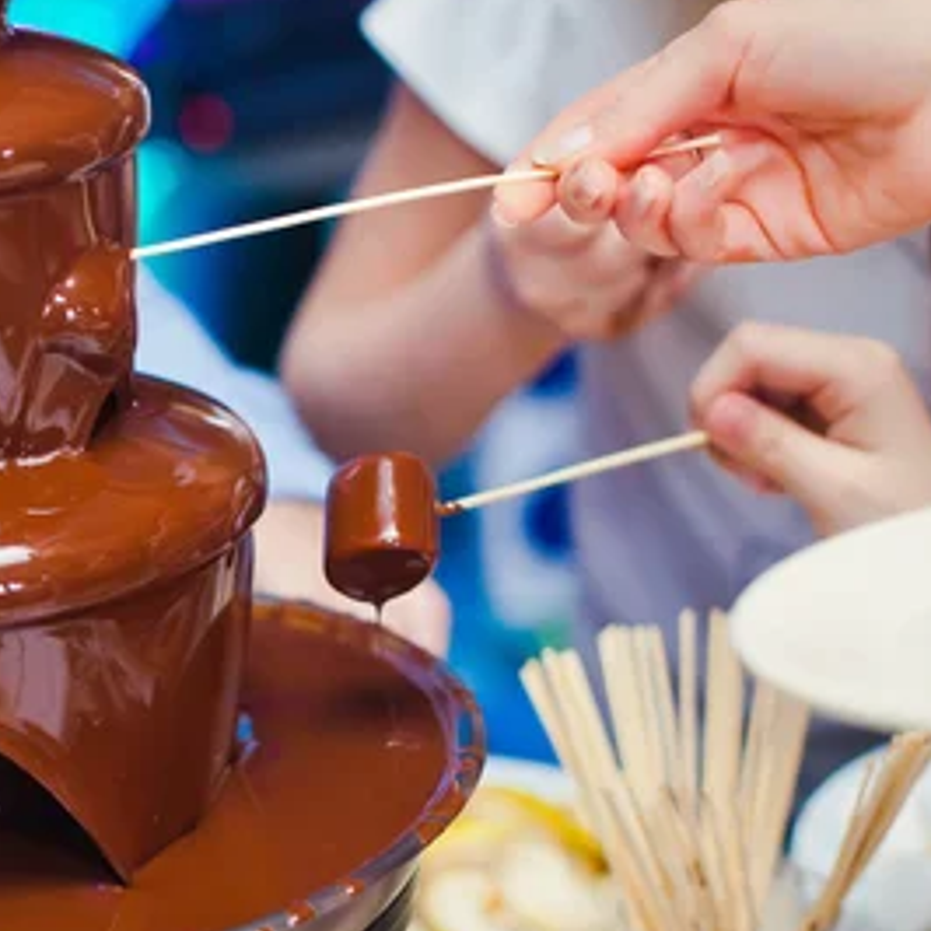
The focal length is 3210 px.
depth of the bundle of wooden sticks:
0.91 m
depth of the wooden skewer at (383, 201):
0.81 m
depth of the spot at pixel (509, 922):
1.01 m
